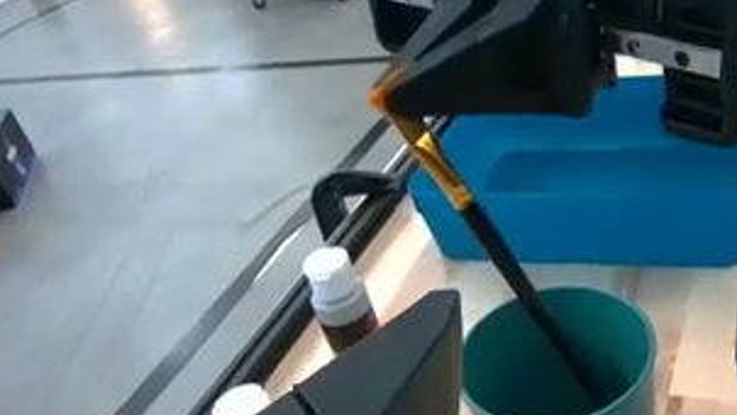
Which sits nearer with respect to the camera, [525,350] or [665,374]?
[525,350]

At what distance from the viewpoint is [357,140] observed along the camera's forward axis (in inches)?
112.59

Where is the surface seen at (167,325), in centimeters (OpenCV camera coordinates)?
(-51.9, 31.5, 226.5)

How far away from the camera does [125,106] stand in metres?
3.808

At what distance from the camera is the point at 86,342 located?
2316mm

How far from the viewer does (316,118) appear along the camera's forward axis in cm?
312.7

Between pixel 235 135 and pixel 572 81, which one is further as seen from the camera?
pixel 235 135

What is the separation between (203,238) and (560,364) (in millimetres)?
2310

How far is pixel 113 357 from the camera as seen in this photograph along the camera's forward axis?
2209 mm

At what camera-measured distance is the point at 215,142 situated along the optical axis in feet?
10.517

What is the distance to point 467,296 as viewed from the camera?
0.576 m

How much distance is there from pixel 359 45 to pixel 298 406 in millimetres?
3675

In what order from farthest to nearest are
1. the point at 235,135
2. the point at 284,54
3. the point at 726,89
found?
the point at 284,54, the point at 235,135, the point at 726,89

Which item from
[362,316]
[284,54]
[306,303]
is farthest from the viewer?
[284,54]

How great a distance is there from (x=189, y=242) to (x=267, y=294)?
47.1 centimetres

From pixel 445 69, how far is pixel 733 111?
0.101m

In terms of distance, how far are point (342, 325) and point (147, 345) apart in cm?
182.6

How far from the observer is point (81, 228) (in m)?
2.899

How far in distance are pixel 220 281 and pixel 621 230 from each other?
1.928 metres

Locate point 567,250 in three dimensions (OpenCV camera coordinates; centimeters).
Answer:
(14.5, 3.1, 56.1)

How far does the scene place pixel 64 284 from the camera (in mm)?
2608

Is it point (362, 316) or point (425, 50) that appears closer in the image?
point (425, 50)

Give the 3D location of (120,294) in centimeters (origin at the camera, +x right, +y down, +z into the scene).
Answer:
(-69.3, 24.8, 247.0)
